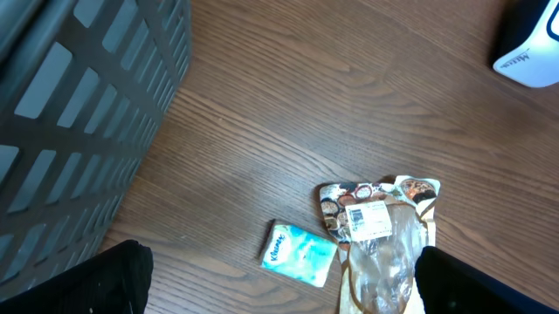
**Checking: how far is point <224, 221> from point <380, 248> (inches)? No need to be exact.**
Point <224, 221> and point <380, 248> are 7 inches apart.

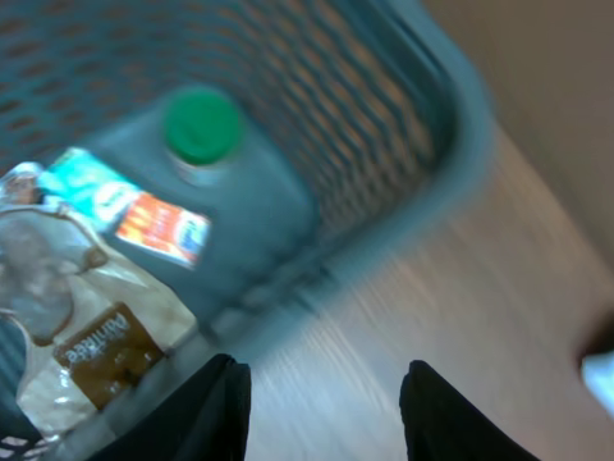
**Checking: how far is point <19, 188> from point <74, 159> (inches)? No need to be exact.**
Point <19, 188> and point <74, 159> are 2 inches apart.

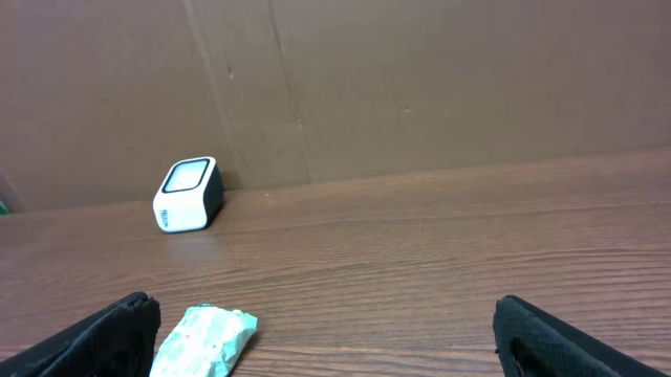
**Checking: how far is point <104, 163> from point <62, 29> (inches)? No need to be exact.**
Point <104, 163> and point <62, 29> are 11 inches apart.

